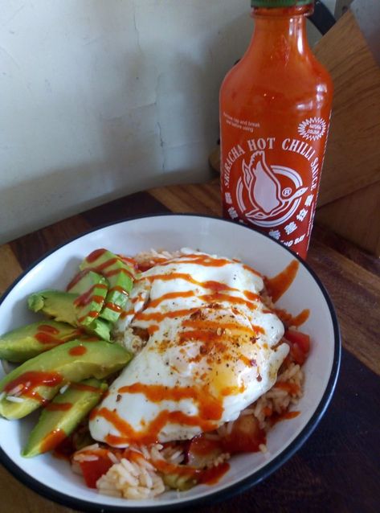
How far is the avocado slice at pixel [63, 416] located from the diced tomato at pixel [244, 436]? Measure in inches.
3.6 inches
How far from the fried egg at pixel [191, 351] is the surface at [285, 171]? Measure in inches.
4.6 inches
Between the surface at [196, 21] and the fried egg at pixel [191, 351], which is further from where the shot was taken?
The surface at [196, 21]
